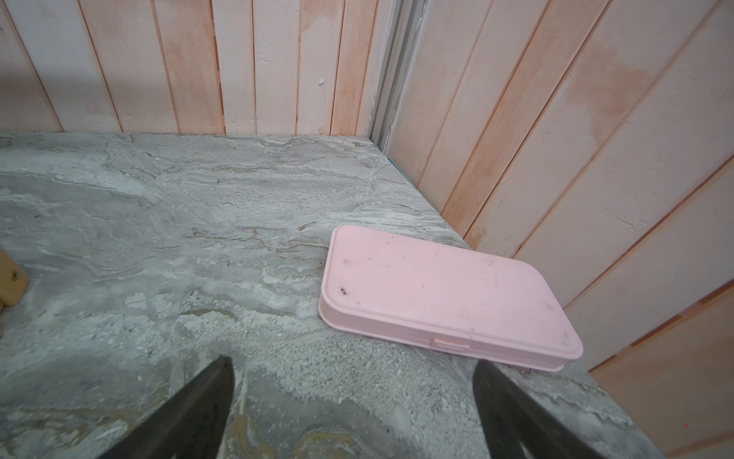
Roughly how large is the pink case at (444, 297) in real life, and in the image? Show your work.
True size ≈ 20.7 cm
Opposite edges: (324, 272), (571, 325)
Size in the image = √((571 − 324)² + (325 − 272)²) = 253 px
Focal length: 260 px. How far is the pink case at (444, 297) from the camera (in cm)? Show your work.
Distance from the camera = focal length × true size / size in the image = 260 × 20.7 / 253 = 21.3 cm
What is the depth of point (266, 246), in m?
0.25
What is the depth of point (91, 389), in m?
0.15
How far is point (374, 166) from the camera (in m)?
0.42
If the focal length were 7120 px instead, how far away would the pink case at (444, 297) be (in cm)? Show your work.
Distance from the camera = focal length × true size / size in the image = 7120 × 20.7 / 253 = 582.5 cm
